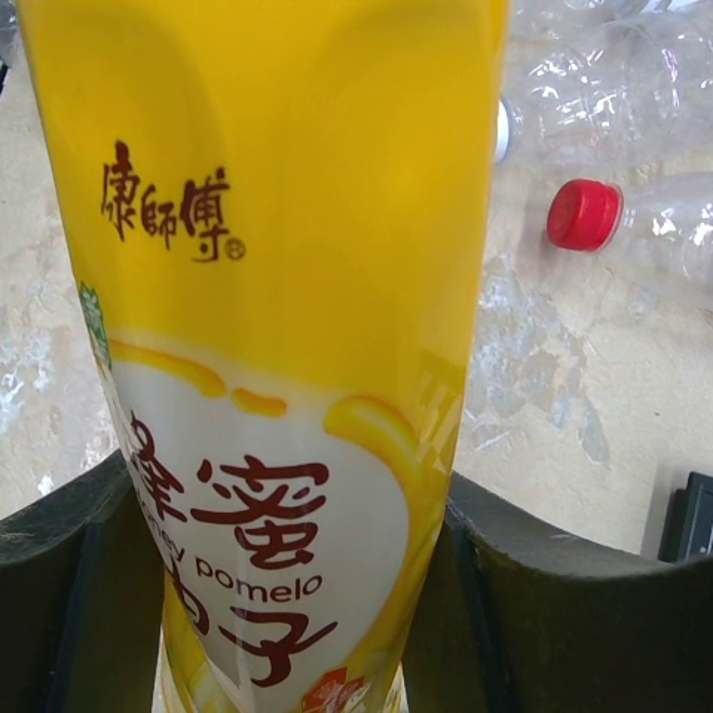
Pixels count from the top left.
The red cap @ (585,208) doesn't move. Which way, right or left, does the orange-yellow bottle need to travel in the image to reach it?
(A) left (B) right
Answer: B
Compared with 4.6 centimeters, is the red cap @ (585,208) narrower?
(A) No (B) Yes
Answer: B
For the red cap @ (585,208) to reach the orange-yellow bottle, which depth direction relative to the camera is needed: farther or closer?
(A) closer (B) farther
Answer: A
